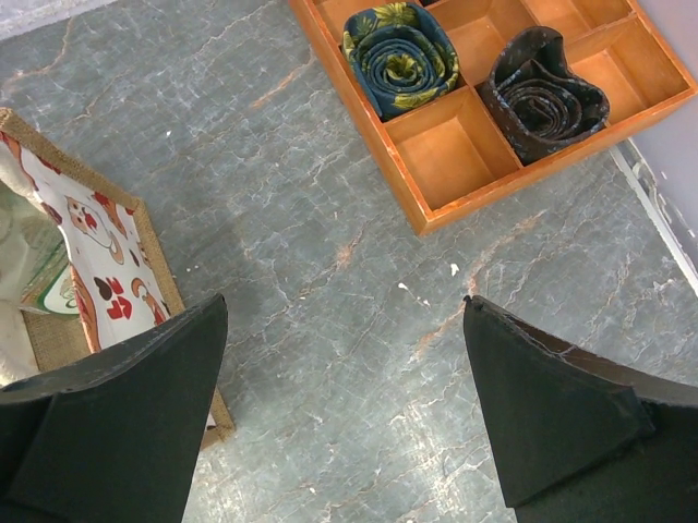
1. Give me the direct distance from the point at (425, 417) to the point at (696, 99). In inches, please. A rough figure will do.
about 14 in
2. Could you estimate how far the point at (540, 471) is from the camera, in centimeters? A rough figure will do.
about 9 cm
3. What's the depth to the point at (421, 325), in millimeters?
about 358 mm
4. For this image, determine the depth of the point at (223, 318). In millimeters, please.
about 147 mm
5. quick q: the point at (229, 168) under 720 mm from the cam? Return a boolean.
true
